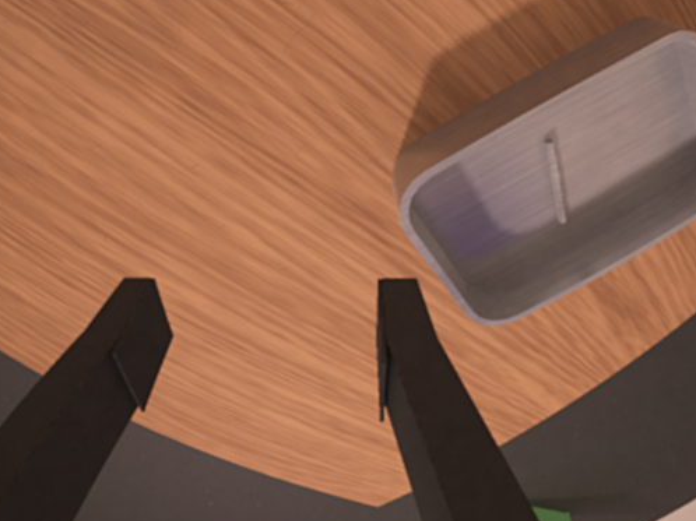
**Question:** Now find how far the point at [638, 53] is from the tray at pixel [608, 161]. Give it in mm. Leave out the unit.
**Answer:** 67

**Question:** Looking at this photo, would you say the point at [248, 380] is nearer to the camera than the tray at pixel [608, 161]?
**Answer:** No.

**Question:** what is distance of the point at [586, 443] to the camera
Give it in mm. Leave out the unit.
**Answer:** 1803

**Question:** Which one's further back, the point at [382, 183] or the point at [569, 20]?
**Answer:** point at [382, 183]

